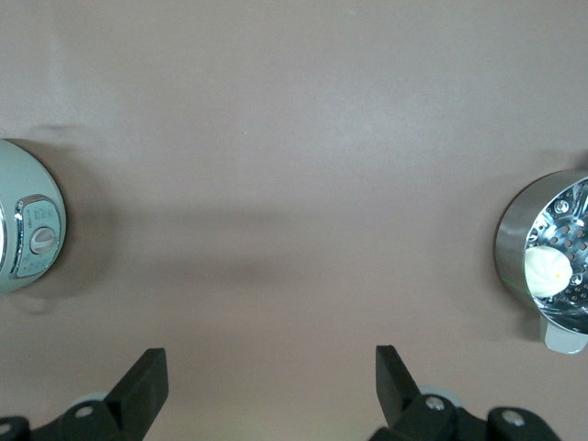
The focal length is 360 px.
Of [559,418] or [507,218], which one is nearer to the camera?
[507,218]

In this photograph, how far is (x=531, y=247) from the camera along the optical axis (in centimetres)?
55.6

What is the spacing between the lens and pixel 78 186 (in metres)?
0.580

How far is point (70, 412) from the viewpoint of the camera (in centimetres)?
10.2

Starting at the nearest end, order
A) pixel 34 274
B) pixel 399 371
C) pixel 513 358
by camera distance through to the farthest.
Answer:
pixel 399 371, pixel 34 274, pixel 513 358

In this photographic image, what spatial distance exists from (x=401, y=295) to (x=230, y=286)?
287mm

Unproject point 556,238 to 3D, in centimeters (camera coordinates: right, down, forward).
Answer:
(41.6, 2.6, 56.3)

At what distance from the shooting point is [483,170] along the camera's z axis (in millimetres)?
550

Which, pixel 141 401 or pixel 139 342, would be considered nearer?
pixel 141 401

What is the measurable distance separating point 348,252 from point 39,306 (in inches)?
21.49

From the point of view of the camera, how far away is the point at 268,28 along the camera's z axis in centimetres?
52.7

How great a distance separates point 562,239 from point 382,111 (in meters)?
0.354

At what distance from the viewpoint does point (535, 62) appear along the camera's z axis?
521 millimetres

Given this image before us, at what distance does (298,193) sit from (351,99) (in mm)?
165

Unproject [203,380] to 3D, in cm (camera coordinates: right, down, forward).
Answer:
(-16.5, 28.3, 62.9)

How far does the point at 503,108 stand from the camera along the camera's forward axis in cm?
53.3

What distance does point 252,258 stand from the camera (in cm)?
58.8

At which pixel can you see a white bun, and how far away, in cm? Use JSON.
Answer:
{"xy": [552, 253], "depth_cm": 53.5}
